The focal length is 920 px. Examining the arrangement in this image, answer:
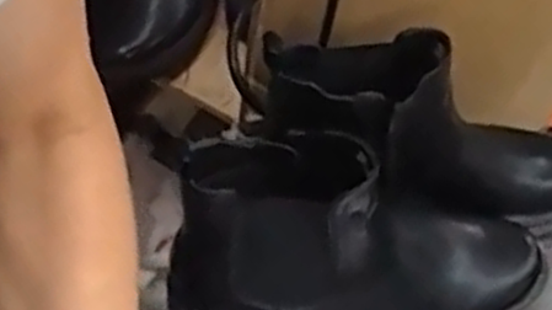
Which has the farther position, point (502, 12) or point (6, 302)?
point (502, 12)

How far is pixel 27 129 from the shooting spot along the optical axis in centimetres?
40.2

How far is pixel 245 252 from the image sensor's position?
544 millimetres

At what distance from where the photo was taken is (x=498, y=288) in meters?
0.634

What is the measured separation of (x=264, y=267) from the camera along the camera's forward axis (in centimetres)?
54.4

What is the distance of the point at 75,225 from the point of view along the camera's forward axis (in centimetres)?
40.7

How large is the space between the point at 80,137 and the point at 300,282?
19.2 centimetres

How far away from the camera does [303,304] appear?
559mm

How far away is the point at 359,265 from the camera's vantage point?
572 mm

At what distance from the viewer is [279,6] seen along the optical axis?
2.074 ft

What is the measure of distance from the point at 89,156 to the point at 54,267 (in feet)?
0.171

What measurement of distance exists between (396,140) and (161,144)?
0.156 m

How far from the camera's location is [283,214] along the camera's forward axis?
1.707 feet

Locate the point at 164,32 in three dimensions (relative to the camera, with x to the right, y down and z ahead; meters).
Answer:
(-0.106, -0.115, 0.864)

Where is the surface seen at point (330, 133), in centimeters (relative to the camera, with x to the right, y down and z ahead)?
(3.2, -1.3, 54.7)

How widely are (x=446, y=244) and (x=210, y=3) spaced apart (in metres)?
0.399

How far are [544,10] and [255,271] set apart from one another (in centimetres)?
34.6

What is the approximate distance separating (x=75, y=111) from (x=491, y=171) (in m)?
0.340

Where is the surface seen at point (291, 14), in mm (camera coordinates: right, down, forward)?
(11, -96, 628)
